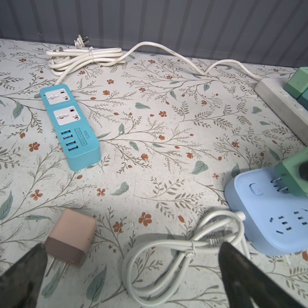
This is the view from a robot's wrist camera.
gripper tip distance to the pink plug at (69, 234) (cm):
11.2
fingertips → the light blue socket box at (280, 226) (cm):
21.1
